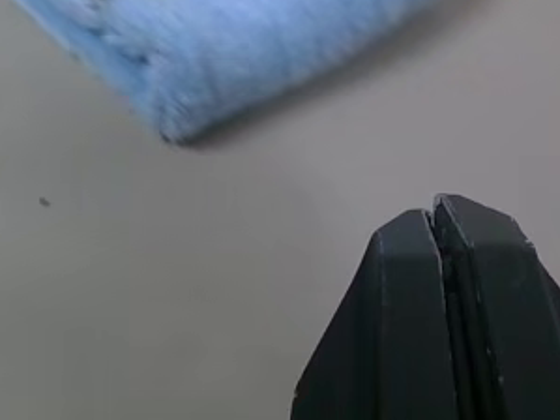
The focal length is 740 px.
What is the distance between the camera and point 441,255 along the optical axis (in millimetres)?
78

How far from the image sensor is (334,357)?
0.226ft

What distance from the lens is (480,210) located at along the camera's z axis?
86 mm

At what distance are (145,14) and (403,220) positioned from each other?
0.122 meters

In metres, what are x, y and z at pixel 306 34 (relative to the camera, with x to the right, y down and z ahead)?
(0.007, -0.046, 0.194)

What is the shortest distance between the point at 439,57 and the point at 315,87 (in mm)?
37

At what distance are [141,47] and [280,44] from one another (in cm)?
3.4

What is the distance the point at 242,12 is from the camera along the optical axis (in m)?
0.189

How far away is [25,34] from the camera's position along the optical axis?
0.673 feet

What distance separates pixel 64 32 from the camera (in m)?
0.203

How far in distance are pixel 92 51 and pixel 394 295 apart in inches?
5.84

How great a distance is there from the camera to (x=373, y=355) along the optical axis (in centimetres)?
6.6

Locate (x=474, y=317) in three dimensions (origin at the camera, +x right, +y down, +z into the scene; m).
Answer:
(0.018, 0.010, 0.068)

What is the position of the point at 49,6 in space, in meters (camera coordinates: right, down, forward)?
(-0.062, -0.055, 0.206)

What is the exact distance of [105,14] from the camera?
0.191 m

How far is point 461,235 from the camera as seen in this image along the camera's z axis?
0.078 m
